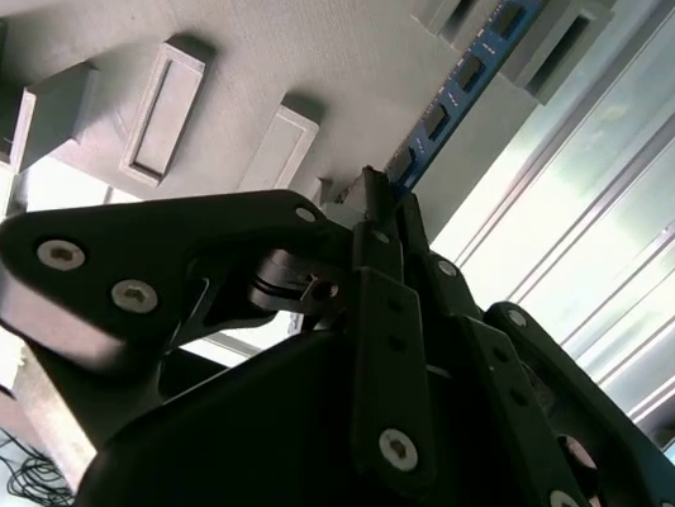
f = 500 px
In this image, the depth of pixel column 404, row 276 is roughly 12.9 cm.
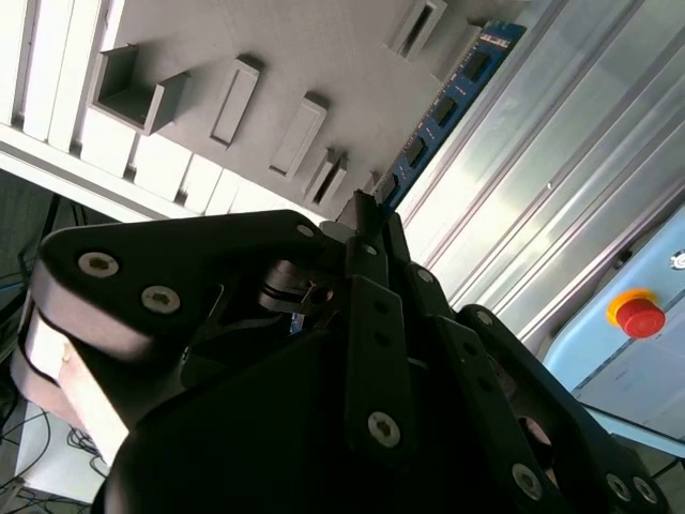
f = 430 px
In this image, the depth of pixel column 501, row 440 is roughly 7.5 cm.
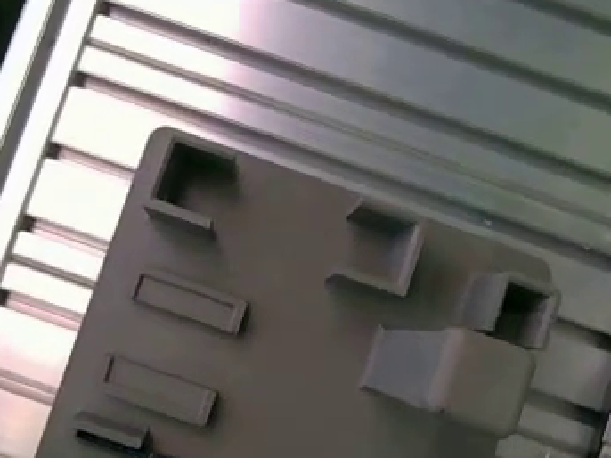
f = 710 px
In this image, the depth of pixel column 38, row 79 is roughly 36.4 cm.
